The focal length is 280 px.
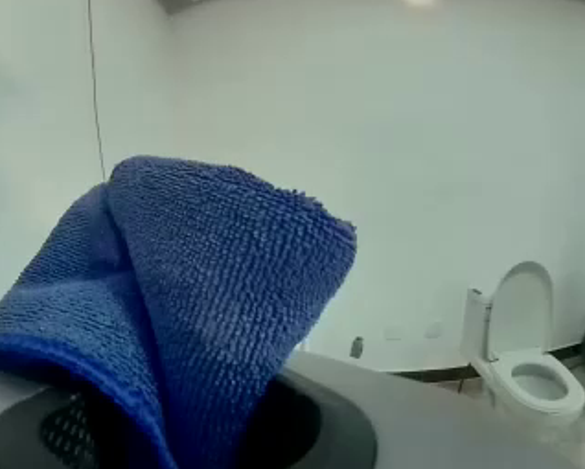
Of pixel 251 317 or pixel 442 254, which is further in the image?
pixel 442 254

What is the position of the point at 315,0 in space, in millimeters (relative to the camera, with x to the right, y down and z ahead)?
(243, -1375, 1409)

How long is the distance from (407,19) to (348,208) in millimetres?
1176

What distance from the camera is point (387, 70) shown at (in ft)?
4.821

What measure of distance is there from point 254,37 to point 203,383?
1839 millimetres

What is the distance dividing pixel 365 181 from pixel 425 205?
0.361m

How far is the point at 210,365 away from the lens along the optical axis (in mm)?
69

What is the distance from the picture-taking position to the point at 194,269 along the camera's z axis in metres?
0.075

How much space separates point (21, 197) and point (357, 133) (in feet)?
5.098

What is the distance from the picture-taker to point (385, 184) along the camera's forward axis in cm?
155.7

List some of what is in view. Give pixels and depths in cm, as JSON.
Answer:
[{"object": "cloth", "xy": [190, 291], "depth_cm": 7.4}]

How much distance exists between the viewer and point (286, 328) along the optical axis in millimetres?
74

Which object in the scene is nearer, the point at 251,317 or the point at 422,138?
the point at 251,317

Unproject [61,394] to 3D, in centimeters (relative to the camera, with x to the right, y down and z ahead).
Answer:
(-5.5, 4.5, 5.1)

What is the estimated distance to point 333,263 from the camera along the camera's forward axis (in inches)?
3.38

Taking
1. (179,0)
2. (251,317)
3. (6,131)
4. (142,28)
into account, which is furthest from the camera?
(179,0)

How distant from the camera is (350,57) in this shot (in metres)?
1.461

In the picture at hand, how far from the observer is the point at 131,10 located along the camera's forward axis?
36.90 inches
